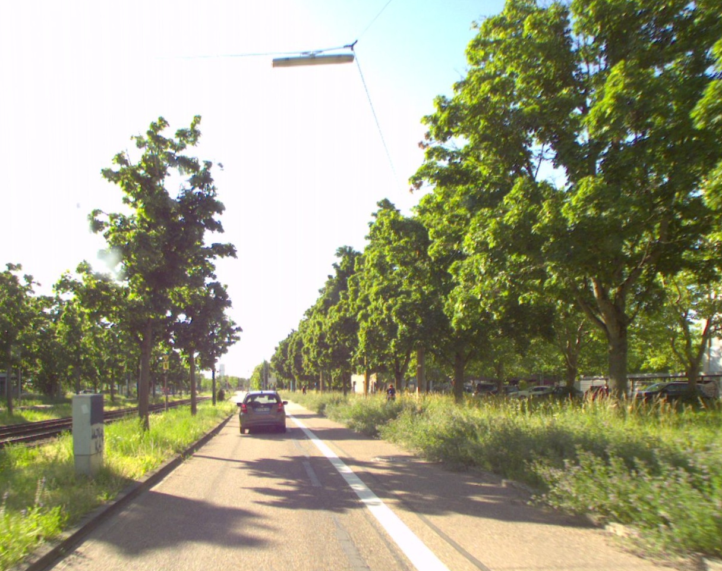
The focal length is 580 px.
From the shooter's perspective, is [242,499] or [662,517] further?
[242,499]

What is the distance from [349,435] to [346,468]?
7997 millimetres

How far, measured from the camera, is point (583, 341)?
4263 cm

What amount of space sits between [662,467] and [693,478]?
0.78 metres

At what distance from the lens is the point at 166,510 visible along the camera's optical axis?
682 cm

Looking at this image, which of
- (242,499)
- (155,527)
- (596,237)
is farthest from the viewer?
(596,237)

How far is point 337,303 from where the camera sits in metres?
50.1

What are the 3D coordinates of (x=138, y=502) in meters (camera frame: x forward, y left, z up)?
(7.23, 3.08, -2.91)

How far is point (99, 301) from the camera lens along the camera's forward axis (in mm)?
12256

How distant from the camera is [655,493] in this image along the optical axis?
5662 millimetres

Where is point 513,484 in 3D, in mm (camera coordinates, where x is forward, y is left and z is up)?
(7865, -2015, -2657)

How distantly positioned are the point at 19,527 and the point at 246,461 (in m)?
7.45

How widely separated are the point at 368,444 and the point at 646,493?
10.4m

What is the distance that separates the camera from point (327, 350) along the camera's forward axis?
50515mm

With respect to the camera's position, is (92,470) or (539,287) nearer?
(92,470)

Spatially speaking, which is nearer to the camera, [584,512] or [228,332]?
[584,512]

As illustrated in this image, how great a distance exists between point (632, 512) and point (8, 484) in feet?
27.2

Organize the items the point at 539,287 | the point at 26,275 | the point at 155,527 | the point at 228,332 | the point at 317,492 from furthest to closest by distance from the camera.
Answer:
the point at 228,332 > the point at 26,275 > the point at 539,287 > the point at 317,492 > the point at 155,527

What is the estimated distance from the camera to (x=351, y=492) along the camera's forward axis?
8.28m

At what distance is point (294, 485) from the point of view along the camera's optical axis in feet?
29.1

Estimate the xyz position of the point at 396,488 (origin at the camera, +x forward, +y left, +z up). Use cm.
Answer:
(867, -52, -306)

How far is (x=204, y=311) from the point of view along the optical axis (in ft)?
80.5

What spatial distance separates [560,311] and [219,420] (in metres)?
14.7
